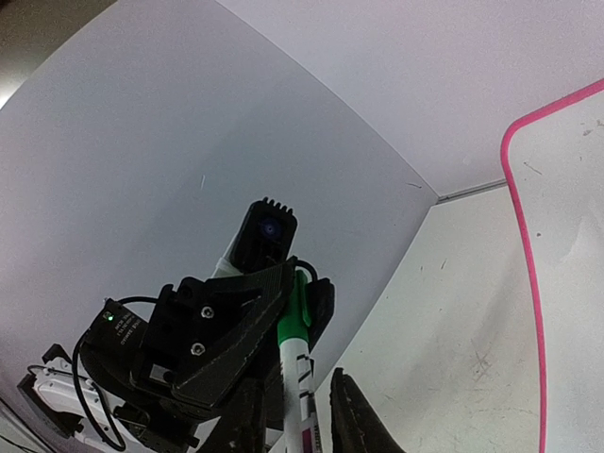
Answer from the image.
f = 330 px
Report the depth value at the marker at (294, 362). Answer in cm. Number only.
9.7
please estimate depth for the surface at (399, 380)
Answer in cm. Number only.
46.4
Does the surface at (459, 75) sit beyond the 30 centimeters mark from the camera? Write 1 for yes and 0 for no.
1
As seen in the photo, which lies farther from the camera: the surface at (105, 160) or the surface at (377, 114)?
surface at (377, 114)
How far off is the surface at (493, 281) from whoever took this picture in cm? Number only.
43.9
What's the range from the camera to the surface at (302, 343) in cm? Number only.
10.6
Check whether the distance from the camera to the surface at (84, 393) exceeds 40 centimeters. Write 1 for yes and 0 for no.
0
